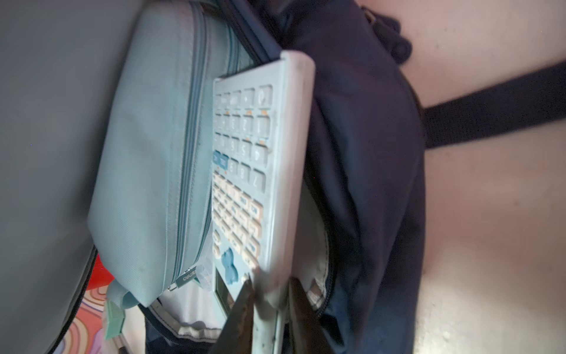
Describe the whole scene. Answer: A pale device covered in rows of keys is poking out of an open dark blue fabric bag, next to a light blue zippered pouch. Dark gripper fingers are at the bottom by the device's end. A pale surface fills the right side, and something colourful shows in the lower left corner.
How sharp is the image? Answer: It is rather soft and slightly blurry, especially toward the edges.
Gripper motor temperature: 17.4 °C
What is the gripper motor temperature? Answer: 17.4 °C
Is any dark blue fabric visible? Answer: Yes, there is.
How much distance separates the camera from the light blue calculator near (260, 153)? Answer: About 0.080m from the camera.
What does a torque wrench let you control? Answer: How tightly a bolt is turned
